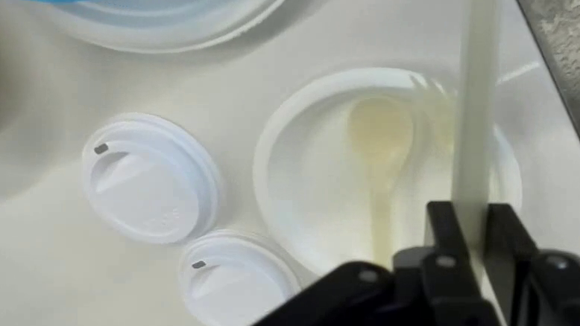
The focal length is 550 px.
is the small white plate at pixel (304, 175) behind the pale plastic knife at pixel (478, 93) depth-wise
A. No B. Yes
B.
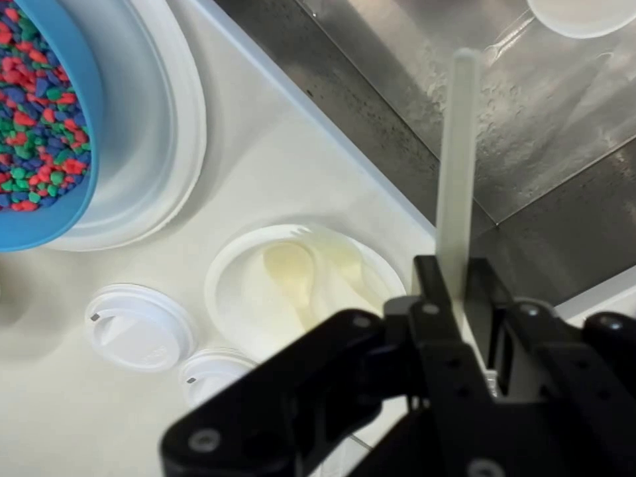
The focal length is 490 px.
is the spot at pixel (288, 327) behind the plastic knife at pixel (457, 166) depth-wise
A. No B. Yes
B.
